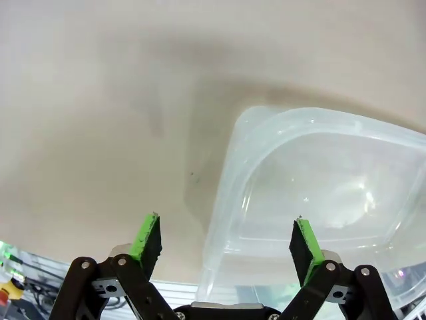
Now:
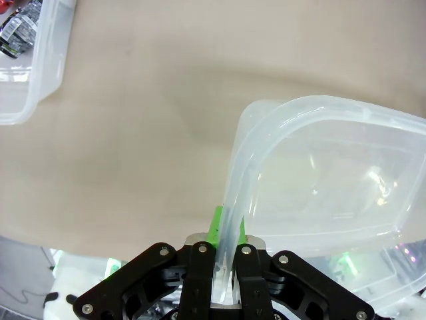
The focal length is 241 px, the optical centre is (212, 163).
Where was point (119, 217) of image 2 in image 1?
out of view
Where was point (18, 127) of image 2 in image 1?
out of view
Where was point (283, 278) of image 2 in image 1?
on the gripper
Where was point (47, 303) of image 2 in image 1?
out of view
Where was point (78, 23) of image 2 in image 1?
out of view
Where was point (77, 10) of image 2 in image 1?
out of view
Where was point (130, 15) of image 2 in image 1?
out of view
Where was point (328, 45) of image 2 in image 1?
out of view
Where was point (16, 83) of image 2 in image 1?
out of view
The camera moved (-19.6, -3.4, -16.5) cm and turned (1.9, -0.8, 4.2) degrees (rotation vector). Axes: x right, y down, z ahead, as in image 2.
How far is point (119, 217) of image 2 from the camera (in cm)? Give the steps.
In image 1: out of view, so can't triangulate
Estimated depth ≈ 34.5 cm
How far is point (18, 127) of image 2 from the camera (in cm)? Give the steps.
In image 1: out of view, so can't triangulate
Estimated depth ≈ 27.0 cm
